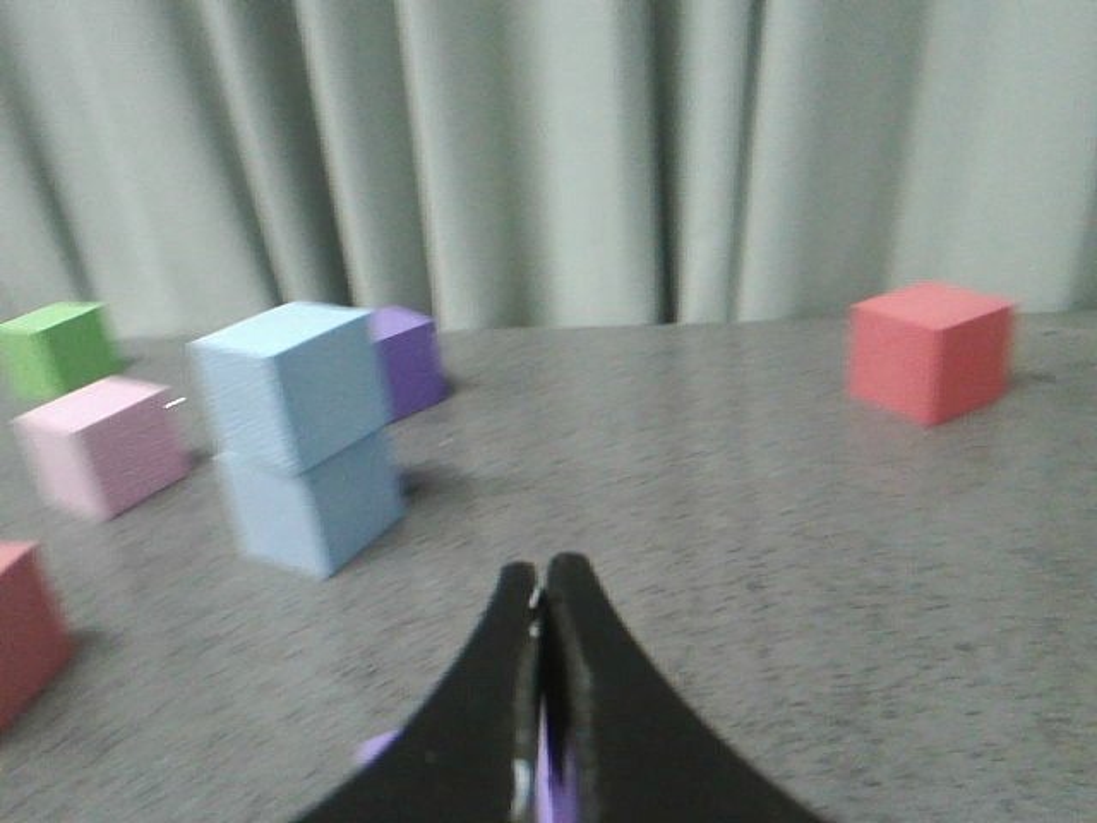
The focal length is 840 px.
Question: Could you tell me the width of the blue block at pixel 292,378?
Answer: 8.4 centimeters or so.

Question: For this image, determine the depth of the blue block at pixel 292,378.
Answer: It's about 38.3 centimeters away.

